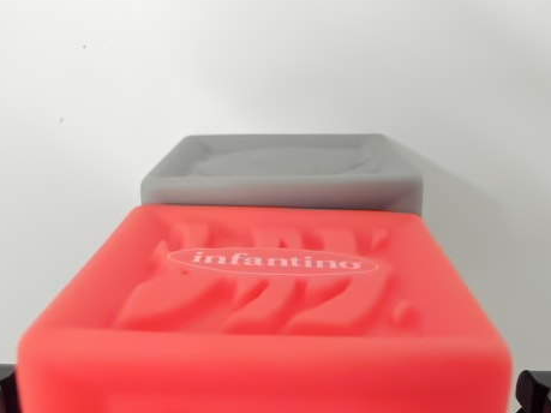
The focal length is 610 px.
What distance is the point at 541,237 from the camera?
0.567 ft

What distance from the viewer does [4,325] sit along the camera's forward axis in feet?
0.591

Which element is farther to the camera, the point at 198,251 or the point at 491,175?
the point at 491,175

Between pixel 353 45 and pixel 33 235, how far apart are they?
0.103 metres

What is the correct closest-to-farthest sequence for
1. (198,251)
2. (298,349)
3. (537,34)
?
1. (298,349)
2. (198,251)
3. (537,34)

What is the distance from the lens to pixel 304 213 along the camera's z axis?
0.361ft

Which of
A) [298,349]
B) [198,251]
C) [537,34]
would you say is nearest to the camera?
[298,349]

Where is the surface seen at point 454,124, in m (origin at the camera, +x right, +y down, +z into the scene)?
(0.048, -0.022, 0.165)

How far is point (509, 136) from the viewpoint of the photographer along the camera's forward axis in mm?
166

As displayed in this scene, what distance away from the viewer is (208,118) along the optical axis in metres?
0.165

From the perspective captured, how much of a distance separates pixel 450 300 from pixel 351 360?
1.9cm

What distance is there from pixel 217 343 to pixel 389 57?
0.112 meters

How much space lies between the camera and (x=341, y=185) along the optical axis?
11.8 cm

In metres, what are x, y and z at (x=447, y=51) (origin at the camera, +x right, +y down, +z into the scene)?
(0.045, -0.041, 0.160)

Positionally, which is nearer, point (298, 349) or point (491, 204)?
point (298, 349)

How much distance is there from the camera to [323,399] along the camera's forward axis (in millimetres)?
67

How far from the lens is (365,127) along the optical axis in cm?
16.5

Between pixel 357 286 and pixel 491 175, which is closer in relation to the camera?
pixel 357 286

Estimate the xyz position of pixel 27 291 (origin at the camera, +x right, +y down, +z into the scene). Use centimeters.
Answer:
(-7.2, 2.5, 17.7)

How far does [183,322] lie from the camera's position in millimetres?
73

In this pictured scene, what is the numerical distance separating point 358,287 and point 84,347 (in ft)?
0.114

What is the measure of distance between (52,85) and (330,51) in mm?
74

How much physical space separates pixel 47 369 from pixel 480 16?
13.7 cm
